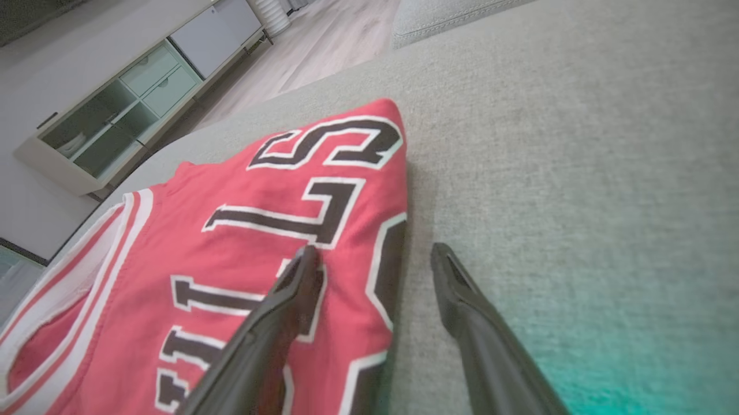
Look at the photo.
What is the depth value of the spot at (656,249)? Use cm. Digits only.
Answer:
7.3
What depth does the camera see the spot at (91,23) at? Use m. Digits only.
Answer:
1.585
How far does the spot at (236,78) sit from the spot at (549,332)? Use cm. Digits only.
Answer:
284.5
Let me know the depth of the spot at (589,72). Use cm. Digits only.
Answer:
11.9
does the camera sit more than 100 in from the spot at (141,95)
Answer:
No.
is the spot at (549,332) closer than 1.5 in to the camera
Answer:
No.
